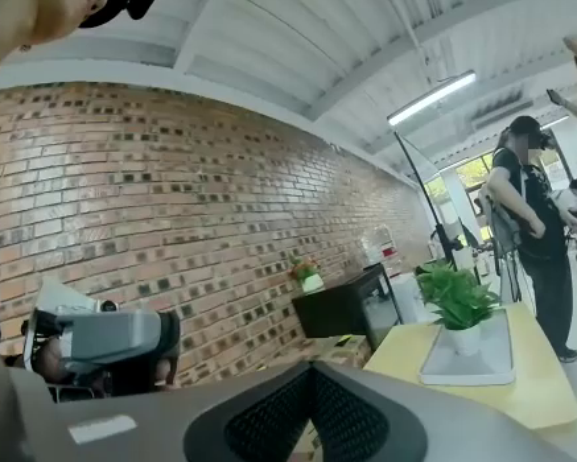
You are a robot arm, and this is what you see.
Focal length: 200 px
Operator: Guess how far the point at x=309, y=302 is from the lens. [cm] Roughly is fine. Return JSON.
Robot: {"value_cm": 95}
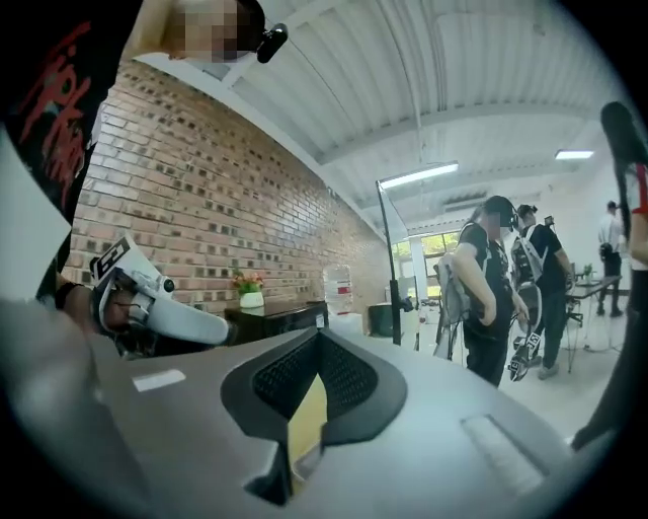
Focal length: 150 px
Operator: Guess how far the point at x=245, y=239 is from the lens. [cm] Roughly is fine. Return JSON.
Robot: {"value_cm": 90}
